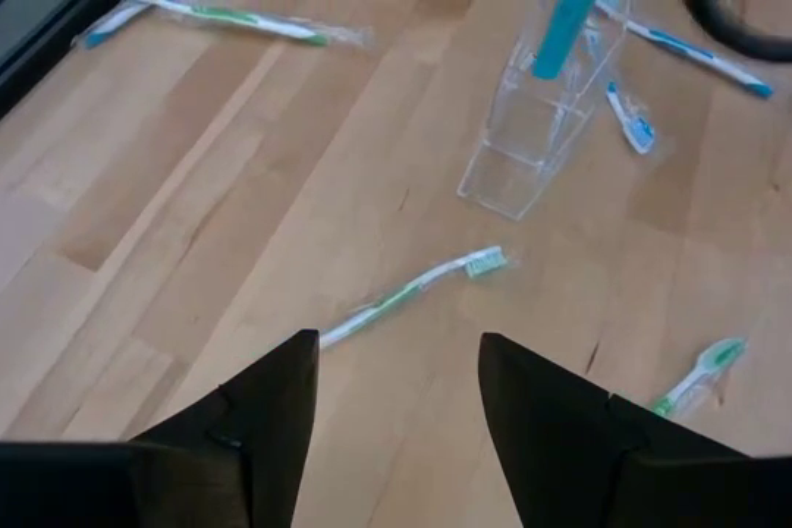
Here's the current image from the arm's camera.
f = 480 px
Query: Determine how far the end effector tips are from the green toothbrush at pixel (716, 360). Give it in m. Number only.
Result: 0.324
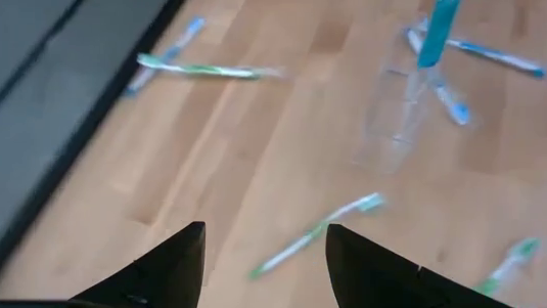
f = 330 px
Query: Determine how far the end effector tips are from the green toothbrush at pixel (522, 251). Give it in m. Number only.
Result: 0.411
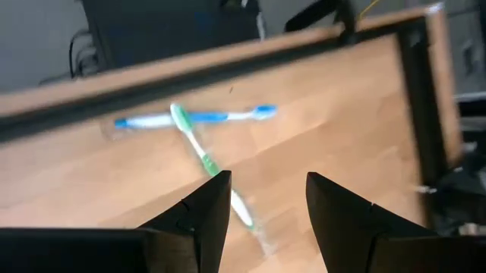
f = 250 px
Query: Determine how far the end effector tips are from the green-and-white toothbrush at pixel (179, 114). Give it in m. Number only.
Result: 0.176
